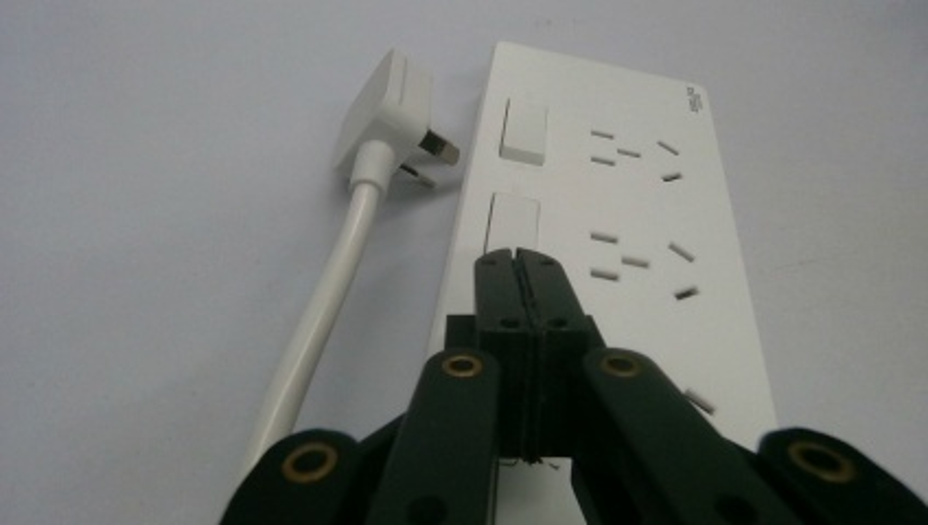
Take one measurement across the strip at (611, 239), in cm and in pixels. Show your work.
Actual span ~ 8.5 cm
Endpoints: (459, 205), (745, 270)
Span in pixels = sqrt((745 - 459)**2 + (270 - 205)**2) = 293 px
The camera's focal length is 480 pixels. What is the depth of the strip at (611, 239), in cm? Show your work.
Distance from the camera = focal length * actual span / span in pixels = 480 * 8.5 / 293 = 13.9 cm
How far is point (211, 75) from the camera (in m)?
0.186
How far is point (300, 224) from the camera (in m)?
0.154
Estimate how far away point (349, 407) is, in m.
0.125
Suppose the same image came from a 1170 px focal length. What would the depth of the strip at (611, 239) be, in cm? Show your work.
Distance from the camera = focal length * actual span / span in pixels = 1170 * 8.5 / 293 = 33.9 cm
